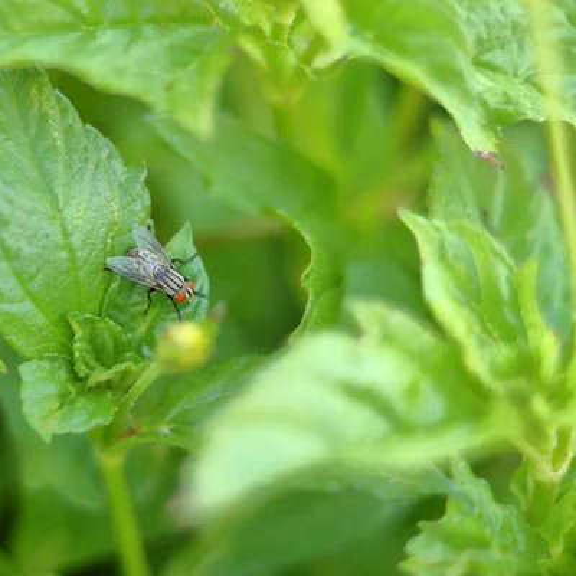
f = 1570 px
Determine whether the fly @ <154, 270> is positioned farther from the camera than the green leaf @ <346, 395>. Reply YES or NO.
YES
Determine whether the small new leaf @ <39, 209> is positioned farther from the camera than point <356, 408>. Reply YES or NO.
YES
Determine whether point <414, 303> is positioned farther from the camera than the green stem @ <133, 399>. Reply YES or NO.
YES
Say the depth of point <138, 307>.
Approximately 14.8 cm.
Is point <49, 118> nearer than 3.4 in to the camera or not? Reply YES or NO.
NO
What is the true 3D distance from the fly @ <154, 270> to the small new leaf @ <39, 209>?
My estimate is 1.2 cm.
